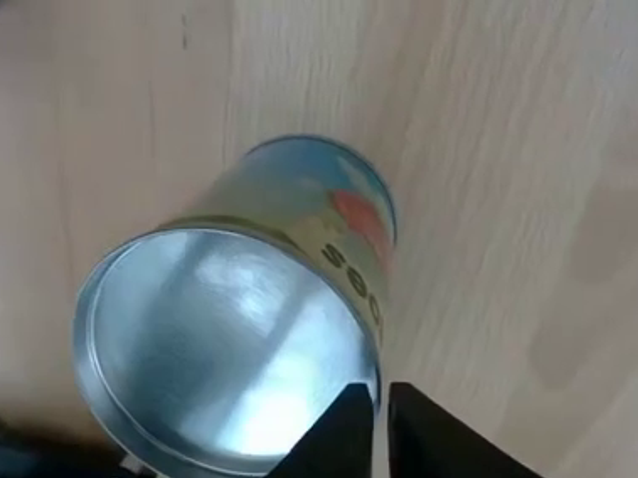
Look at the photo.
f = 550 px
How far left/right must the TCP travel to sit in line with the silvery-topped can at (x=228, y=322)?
About 3.2 cm left, I think.

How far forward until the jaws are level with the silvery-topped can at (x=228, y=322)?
1.9 cm from the fingertips.

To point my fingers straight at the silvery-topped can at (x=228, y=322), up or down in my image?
Head up to aim at the silvery-topped can at (x=228, y=322).

